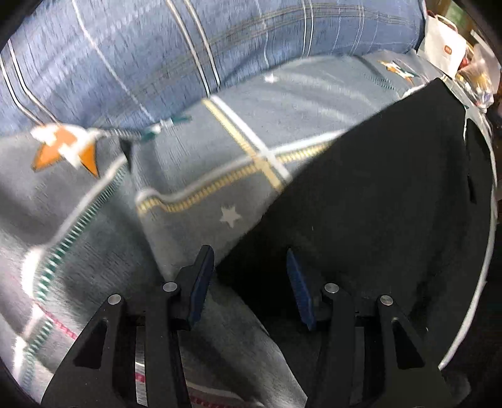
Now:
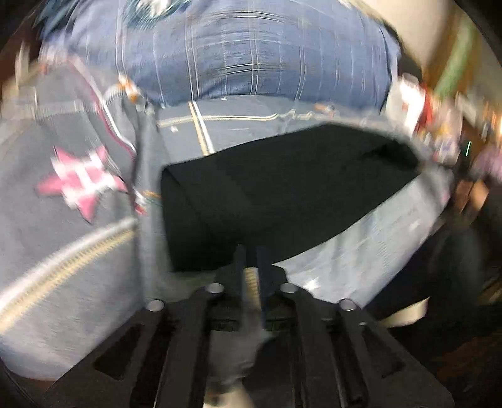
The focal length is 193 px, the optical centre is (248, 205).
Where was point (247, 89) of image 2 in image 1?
[298, 52]
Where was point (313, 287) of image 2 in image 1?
[439, 365]
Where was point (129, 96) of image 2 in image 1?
[79, 162]
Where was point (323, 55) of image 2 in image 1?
out of view
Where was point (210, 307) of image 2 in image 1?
on the gripper
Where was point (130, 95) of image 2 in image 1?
[79, 161]
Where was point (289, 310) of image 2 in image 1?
on the gripper
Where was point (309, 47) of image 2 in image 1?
out of view
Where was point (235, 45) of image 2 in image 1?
out of view
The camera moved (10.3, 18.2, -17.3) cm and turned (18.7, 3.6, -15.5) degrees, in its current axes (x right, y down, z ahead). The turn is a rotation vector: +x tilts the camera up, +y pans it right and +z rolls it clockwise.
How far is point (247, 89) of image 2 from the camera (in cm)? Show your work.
Match in image 1: (298, 52)
Lens distortion: too large to triangulate
Depth ~ 43.3 cm
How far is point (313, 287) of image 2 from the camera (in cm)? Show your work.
Match in image 1: (439, 365)
Lens distortion: too large to triangulate
Depth ~ 18.2 cm
